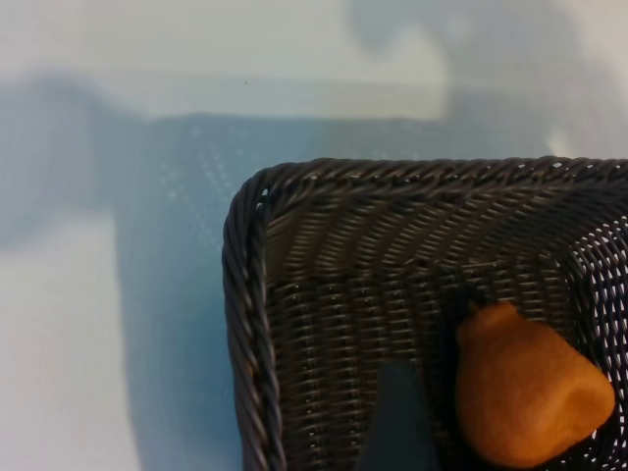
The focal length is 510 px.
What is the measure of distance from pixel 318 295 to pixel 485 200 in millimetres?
95

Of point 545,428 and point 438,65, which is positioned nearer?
point 545,428

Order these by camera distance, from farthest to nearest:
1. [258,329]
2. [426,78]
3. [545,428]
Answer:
[426,78]
[545,428]
[258,329]

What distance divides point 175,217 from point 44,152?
0.209ft

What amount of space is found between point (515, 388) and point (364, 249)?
97 mm

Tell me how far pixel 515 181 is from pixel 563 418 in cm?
11.6

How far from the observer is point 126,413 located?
0.225 metres

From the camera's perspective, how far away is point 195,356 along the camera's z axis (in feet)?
0.793

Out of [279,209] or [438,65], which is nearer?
[279,209]

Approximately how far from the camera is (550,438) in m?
0.242

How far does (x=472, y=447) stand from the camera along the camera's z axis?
0.261 m

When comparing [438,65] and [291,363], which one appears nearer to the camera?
[291,363]

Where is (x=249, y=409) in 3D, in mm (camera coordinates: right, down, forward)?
(-24, 64, 174)

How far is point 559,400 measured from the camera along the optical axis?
24.0 centimetres

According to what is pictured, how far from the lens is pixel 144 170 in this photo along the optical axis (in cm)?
24.9

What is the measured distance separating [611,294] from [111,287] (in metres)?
0.275

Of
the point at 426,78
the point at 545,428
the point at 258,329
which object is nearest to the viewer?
the point at 258,329

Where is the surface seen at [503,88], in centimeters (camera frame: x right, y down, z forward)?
(12.8, -9.3, 35.5)

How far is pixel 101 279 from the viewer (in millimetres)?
231

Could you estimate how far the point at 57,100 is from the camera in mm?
238

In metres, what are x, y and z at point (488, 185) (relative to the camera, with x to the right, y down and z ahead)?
(0.075, -0.016, 0.227)

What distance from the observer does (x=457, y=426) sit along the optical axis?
10.81 inches

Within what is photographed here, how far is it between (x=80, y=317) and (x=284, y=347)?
9.4 centimetres
